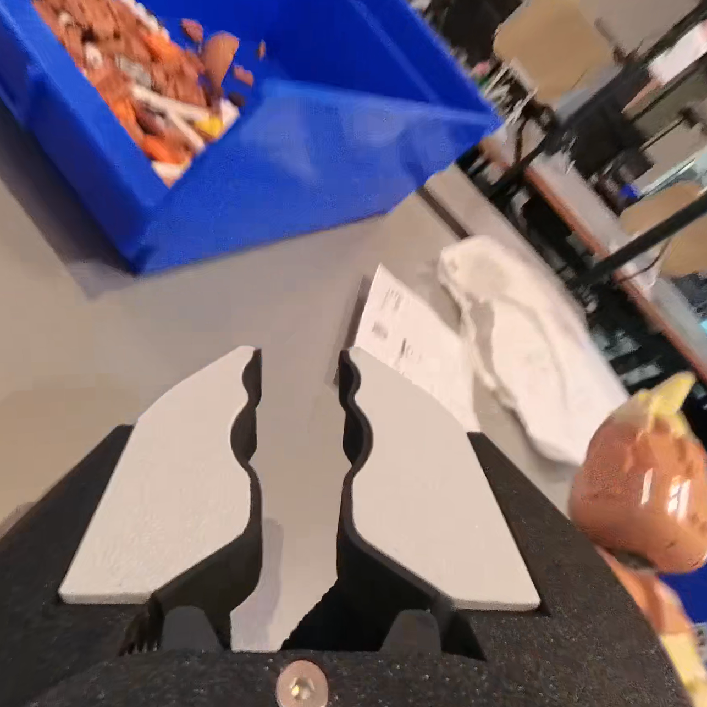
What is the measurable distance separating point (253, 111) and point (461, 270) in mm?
298

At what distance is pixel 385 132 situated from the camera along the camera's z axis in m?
0.208

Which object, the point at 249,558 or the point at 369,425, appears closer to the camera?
the point at 249,558

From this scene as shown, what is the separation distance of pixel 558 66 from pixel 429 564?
1.950m

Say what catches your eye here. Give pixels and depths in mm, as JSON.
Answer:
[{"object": "white crumpled cloth", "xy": [517, 351], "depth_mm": 363}, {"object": "blue bin", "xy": [288, 174], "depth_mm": 181}]

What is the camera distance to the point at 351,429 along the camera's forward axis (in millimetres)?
105

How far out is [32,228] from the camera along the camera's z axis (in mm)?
162

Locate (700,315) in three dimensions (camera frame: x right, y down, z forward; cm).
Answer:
(246.8, -25.2, 357.5)

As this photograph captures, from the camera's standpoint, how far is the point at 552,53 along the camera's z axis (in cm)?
160.1

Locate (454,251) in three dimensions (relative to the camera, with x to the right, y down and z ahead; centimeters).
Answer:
(8.2, -8.4, 39.6)

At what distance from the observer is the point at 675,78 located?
5224 millimetres

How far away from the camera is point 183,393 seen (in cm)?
10.0

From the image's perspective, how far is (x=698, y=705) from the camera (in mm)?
152

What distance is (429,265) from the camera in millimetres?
398

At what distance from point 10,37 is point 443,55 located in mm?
295

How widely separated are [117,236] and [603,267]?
2.198ft
